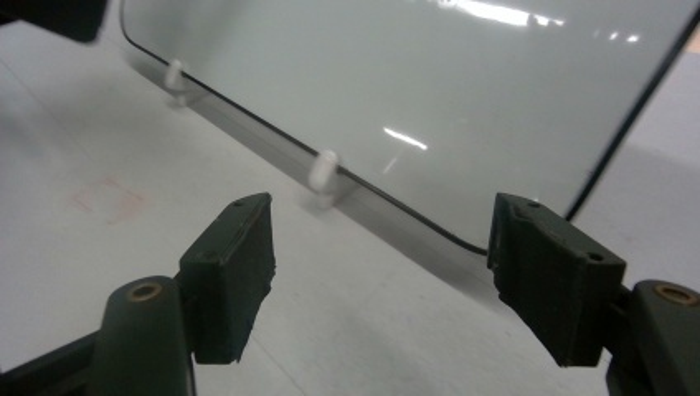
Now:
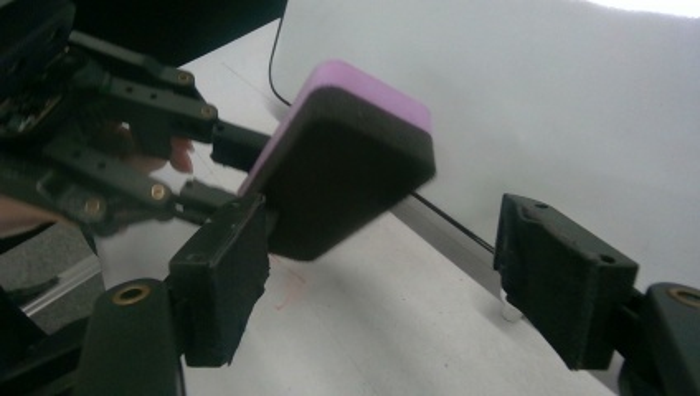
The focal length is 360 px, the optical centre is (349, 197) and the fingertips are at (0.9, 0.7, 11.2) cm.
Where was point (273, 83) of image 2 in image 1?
[126, 29]
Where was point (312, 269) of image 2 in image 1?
[150, 188]
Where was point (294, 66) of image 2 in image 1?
[149, 10]
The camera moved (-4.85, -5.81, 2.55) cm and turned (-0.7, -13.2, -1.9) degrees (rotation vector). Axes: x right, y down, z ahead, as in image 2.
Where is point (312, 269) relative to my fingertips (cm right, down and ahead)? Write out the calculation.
In image 1: (150, 188)
Lens distortion: small
Corrected for the turn = (150, 188) rotated by (0.7, 13.2, 1.9) degrees = (248, 180)
Shift in y = 180 - 269 = -89 px
Pixels from centre = 180 - 197 = -17 px
Depth = (focal length × move down - pixels from centre × move ahead) / shift = (360 × (-5.81) - (-17) × 2.55) / (-89) = (-2091.6 - (-43.35)) / (-89) = -2048.25 / (-89) = 23.0 cm
Right of the camera = (x - centre x) × depth / focal length = (312 - 349) × 23.0 / 360 = -2.4 cm
Down from the camera = (y - centre y) × depth / focal length = (269 - 197) × 23.0 / 360 = 4.6 cm
Offset = (right, down, depth) - fingertips = (-2.4, 4.6, 23.0) - (0.9, 0.7, 11.2) = (-3.3, 3.9, 11.8) cm
Between the fingers? no
